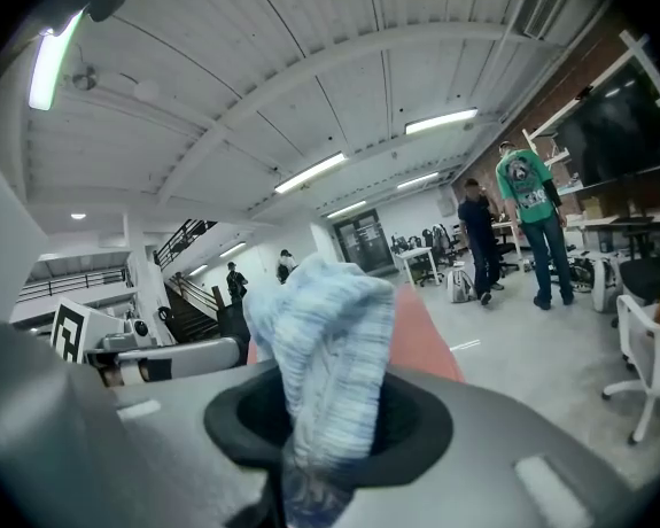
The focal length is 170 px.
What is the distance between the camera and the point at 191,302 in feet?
15.80

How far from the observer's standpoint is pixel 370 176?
166.25 inches

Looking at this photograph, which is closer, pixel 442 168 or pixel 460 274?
pixel 460 274

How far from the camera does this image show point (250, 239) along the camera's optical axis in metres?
4.88

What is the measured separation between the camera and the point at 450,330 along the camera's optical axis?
172.7 centimetres

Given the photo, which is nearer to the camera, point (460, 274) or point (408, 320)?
point (408, 320)

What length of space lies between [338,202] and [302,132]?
302.4 cm

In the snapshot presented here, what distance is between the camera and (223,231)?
4.29m

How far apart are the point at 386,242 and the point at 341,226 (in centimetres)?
141.4

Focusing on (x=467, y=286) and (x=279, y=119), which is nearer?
(x=279, y=119)

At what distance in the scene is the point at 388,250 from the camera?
4.92 m

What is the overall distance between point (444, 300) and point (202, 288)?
6.74 metres

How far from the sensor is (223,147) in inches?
73.43

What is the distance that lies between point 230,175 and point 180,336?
2.50m

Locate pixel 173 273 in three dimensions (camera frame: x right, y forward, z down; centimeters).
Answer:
(-565.7, 503.4, 30.0)

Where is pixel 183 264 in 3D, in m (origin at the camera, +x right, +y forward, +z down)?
(-4.974, 4.853, -0.024)

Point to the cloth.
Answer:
[325,347]

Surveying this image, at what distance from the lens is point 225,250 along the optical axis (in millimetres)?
4888
